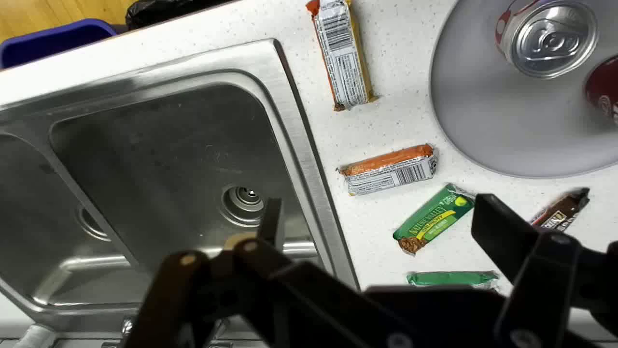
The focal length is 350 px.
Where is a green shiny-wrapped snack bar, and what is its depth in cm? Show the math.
Position in the image: (434, 215)
Opposite edges: (423, 204), (445, 230)
Span in the image = √((445 − 423)² + (230 − 204)²) = 34 px
Real span ≈ 4.8 cm
Depth = focal length × real span / span in the image = 350 × 4.8 / 34 = 49.4 cm
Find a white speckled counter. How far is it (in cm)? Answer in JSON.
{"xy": [400, 121], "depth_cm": 41.0}
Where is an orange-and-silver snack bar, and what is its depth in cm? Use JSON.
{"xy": [391, 170], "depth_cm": 42.4}
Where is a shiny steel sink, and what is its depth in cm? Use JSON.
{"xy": [300, 145], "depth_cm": 45.0}
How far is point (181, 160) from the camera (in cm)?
52.4
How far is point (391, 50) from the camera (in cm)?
36.9
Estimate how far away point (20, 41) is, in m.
1.007
